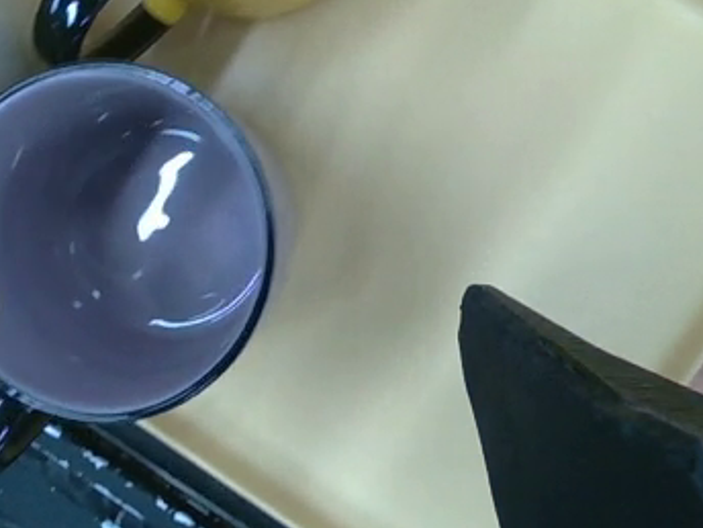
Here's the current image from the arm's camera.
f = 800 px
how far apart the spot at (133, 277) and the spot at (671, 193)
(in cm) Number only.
17.9

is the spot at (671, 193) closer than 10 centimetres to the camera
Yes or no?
No

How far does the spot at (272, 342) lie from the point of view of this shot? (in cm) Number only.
27.9

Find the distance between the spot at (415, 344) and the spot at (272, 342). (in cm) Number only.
4.9

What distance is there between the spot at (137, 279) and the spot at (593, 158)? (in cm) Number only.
15.7

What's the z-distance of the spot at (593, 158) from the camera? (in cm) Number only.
26.8

